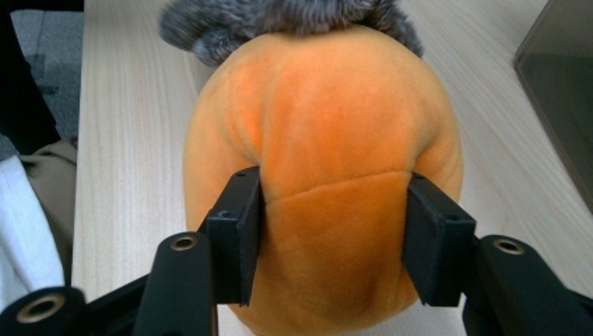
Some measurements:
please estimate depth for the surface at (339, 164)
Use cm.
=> 8.1
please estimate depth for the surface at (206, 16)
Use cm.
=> 14.7
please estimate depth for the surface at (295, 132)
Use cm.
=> 8.1
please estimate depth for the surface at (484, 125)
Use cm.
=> 23.3
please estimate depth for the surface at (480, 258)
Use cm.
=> 6.3
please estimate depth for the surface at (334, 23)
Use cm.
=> 9.5
